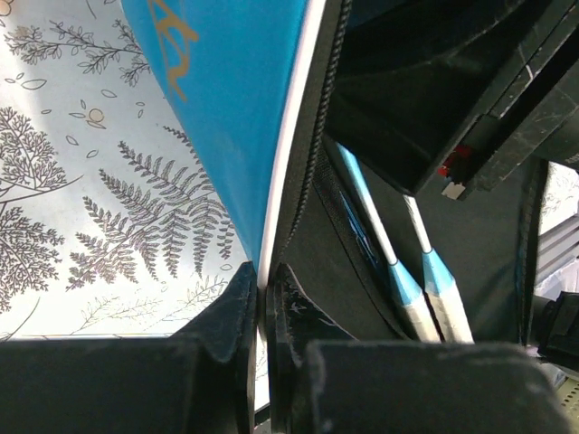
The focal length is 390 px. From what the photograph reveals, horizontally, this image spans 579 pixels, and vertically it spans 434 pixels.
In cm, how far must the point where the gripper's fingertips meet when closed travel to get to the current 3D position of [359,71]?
8.7

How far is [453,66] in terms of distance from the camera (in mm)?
132

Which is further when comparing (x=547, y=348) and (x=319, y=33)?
(x=547, y=348)

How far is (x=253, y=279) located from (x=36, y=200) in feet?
0.498

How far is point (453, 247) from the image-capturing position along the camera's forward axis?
32.6 centimetres

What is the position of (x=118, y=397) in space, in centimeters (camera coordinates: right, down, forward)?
(-1.3, 1.4, 3.0)

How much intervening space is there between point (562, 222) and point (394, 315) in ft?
1.657

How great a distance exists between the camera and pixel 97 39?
8.15 inches

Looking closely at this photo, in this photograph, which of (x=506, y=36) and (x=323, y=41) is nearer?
(x=323, y=41)

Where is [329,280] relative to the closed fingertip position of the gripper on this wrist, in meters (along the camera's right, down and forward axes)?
(0.039, 0.028, 0.148)

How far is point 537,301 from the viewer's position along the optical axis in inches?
19.12

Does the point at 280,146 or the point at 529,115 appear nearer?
the point at 280,146

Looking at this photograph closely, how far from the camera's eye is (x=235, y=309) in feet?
0.306

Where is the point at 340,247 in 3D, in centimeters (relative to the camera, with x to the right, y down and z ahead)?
(3.8, 2.3, 29.5)

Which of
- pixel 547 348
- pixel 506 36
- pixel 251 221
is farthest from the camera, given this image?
pixel 547 348

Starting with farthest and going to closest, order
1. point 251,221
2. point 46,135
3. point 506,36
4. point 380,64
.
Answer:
point 46,135 > point 380,64 > point 506,36 > point 251,221

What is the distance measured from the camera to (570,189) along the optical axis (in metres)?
0.655

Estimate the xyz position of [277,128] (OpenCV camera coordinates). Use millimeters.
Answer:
(-3, -19, 82)

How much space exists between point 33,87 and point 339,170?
0.621 ft

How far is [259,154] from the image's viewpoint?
9.0 cm

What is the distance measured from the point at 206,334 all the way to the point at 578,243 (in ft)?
2.747

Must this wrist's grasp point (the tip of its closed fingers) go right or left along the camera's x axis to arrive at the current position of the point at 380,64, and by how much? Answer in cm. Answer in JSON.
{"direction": "right", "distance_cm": 4.3}

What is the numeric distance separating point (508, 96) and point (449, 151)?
0.095 feet

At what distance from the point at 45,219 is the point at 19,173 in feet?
0.088

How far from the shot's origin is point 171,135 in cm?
23.9

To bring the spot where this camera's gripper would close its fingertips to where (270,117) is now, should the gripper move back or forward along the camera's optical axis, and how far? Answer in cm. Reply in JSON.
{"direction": "back", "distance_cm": 6.6}

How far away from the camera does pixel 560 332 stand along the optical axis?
0.443 m
